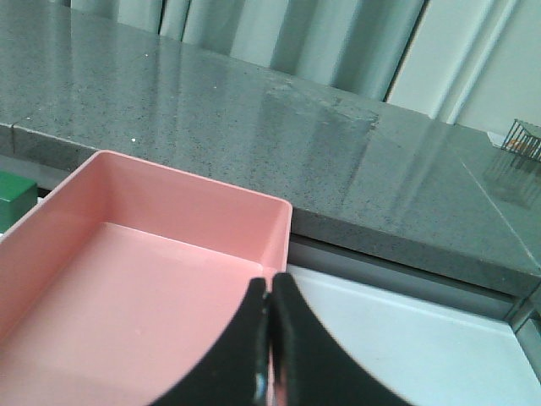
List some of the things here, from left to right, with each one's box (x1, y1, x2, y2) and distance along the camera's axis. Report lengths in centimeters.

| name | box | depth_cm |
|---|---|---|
| pink plastic bin | [0, 151, 292, 406] | 45.2 |
| white curtain | [52, 0, 424, 100] | 105.6 |
| black wire basket | [501, 119, 541, 162] | 98.8 |

